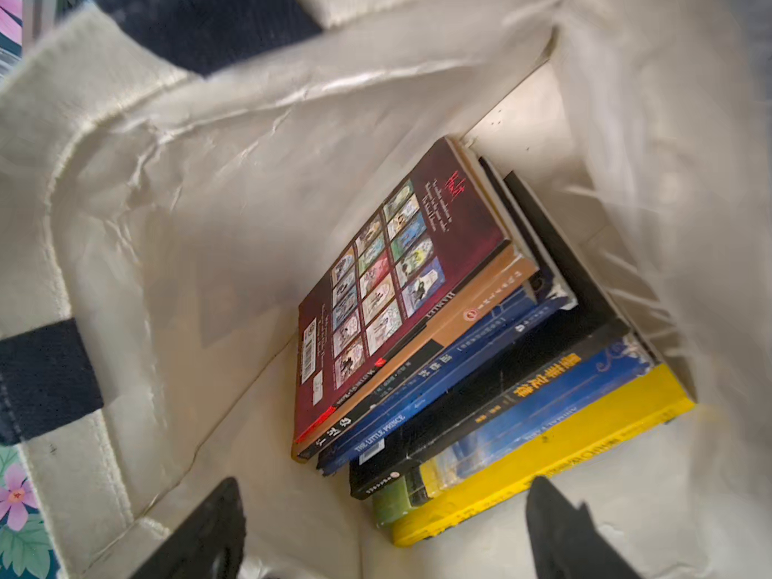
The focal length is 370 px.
Looking down the gripper's axis, how far ahead of the tips is the bag located at (164, 196)? (Unit: centimetres) Just the number.
10.8
Looking down the gripper's axis, how far ahead of the tips is the black book located at (580, 330)? (Unit: centimetres) Just the number.
10.0
vertical offset of the bag located at (164, 196) from the tool axis in the end effector's frame? (Unit: centimetres) Just the number. Use signs: + is up.
+4.5
